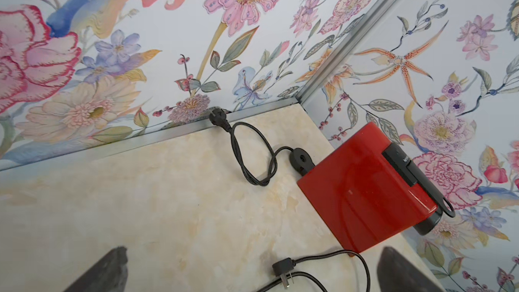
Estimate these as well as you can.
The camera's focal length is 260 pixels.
**Question:** Is the red coffee machine seen at 370,192's width under 100 mm?
Options: Yes | No
**Answer:** No

**Question:** The red coffee machine seen at 370,192 is how far from the camera?
Options: 269 mm | 495 mm
**Answer:** 495 mm

